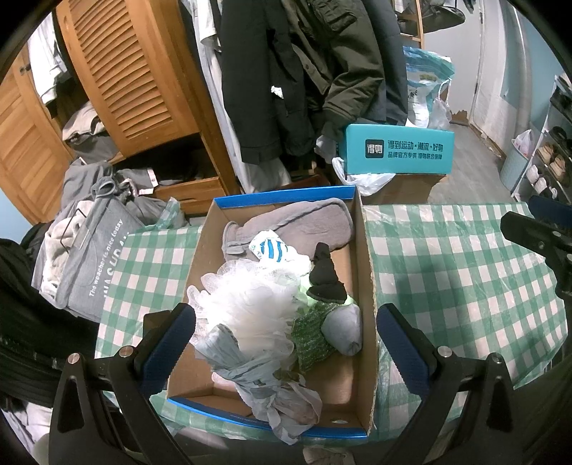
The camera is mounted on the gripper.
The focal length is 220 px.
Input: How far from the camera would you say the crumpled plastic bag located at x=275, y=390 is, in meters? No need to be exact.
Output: 0.17 meters.
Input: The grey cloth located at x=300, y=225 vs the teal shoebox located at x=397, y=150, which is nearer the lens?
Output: The grey cloth.
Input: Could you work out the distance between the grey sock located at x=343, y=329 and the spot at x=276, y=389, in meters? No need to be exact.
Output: 0.11 meters.
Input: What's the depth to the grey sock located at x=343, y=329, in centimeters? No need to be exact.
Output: 25 centimeters.
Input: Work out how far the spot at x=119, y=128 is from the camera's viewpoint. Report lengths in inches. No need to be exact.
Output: 22 inches.
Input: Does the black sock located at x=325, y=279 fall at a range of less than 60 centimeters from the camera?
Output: Yes.
